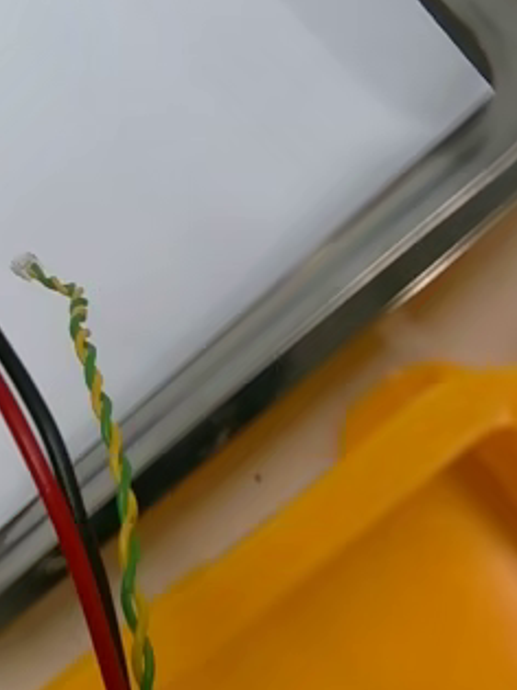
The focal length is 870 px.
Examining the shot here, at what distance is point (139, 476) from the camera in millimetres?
227

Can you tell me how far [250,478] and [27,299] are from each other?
0.281 ft

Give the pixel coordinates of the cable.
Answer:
(60, 476)

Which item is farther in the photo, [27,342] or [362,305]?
[27,342]

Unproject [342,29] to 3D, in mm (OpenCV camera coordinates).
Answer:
(22, -85, 251)

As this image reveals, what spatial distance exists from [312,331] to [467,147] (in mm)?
66

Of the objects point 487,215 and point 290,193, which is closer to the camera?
point 487,215

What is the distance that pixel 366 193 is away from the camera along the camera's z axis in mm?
255

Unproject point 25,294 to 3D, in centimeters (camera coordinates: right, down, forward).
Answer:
(-6.8, -1.5, 25.1)

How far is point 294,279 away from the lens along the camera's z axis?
0.837ft

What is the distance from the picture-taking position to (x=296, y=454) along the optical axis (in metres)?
0.263

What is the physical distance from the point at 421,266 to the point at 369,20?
0.240 ft

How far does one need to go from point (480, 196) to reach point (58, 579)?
0.494 feet

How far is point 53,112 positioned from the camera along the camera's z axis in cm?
24.8

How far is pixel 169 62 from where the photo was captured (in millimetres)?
249

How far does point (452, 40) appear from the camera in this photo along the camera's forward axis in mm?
251

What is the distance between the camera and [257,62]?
251 mm
